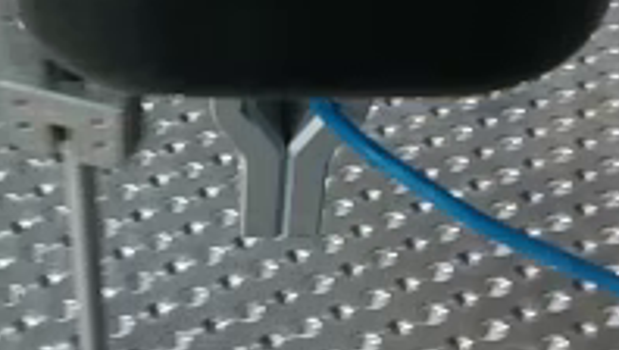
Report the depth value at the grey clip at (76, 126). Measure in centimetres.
It's 21 cm away.

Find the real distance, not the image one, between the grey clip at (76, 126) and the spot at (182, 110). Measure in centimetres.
About 19 cm, straight-line.

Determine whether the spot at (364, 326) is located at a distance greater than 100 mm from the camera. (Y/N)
Y.

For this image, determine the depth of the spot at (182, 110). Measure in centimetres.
It's about 40 cm away.

